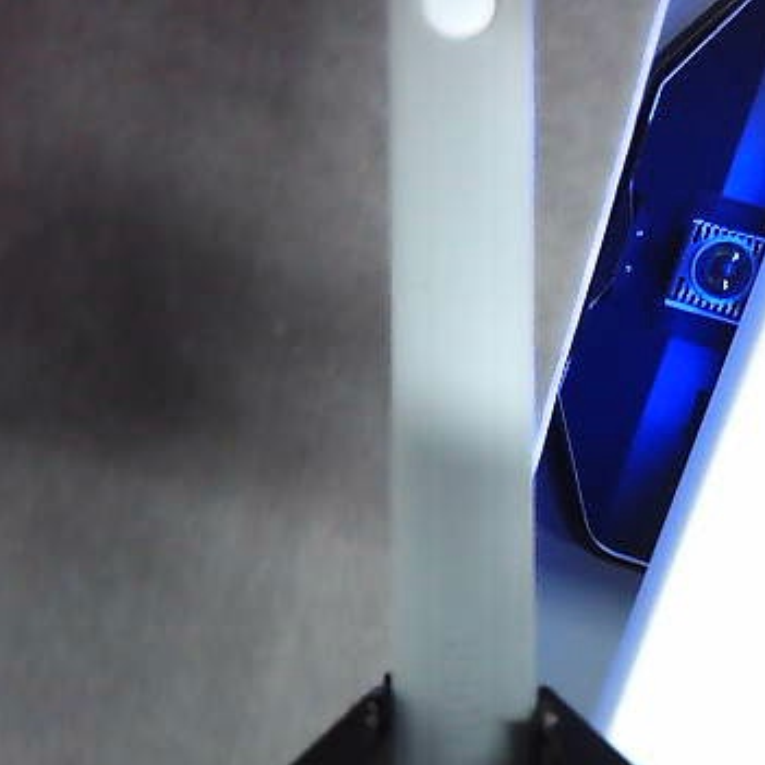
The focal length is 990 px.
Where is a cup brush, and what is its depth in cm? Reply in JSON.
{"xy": [465, 434], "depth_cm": 11.5}
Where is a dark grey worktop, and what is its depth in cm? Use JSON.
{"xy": [33, 434], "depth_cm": 24.8}
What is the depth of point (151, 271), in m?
0.238
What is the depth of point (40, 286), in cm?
24.0
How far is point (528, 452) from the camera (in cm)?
11.8
